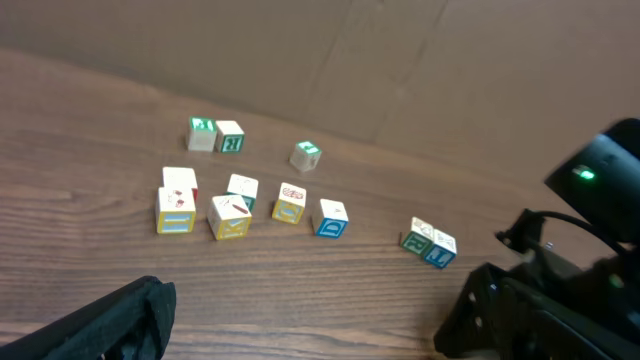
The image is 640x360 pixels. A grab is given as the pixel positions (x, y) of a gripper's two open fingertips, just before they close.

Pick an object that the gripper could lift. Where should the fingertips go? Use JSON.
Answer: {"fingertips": [[144, 204], [204, 208]]}

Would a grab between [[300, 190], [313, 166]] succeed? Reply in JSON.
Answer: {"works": false, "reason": "finger_hits_object"}

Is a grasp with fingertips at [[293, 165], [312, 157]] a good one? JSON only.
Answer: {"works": true}

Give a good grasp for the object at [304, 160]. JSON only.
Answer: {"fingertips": [[280, 148], [325, 175]]}

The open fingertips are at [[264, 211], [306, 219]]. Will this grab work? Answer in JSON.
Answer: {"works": true}

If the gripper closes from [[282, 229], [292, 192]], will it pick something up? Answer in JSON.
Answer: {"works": true}

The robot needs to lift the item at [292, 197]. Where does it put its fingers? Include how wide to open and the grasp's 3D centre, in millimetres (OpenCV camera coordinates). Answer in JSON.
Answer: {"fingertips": [[263, 206], [306, 209]], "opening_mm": 53, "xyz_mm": [-41, 32, 375]}

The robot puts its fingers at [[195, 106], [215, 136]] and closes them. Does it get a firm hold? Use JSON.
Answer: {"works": false, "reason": "finger_hits_object"}

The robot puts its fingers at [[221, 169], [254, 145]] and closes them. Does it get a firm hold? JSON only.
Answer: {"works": false, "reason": "slips"}

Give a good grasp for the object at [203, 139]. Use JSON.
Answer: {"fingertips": [[180, 138], [244, 144]]}

